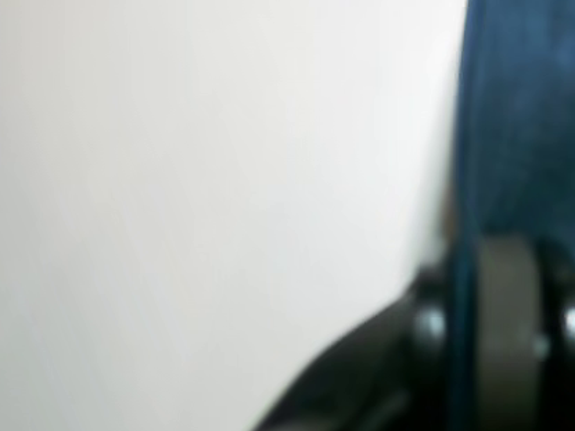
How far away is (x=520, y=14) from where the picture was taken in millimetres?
167

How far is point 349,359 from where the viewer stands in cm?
9.2

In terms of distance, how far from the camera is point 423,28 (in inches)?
7.68

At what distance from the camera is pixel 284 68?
0.20m

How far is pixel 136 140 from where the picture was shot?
0.21m

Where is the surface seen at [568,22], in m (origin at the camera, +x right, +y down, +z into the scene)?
(0.061, -0.043, 0.163)

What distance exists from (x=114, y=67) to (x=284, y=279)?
0.07m

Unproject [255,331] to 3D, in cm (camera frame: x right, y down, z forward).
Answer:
(-0.7, 2.7, 18.2)

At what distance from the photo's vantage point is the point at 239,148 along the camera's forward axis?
0.20 metres

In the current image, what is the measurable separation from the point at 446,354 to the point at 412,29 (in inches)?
4.69

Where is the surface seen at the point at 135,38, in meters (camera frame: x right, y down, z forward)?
(-0.036, -0.043, 0.214)

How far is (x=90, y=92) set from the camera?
0.697 feet

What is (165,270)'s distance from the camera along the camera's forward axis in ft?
0.63

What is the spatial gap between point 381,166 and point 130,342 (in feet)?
0.24

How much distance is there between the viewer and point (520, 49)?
16.2 cm

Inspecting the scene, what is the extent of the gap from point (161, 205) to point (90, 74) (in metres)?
0.04
